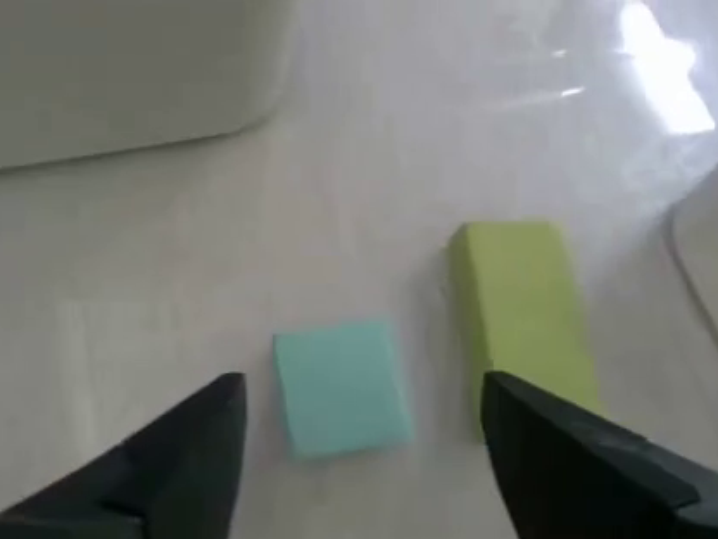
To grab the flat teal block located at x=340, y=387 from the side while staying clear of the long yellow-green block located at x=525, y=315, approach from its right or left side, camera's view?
left
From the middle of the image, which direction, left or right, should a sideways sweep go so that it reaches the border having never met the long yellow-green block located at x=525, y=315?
left
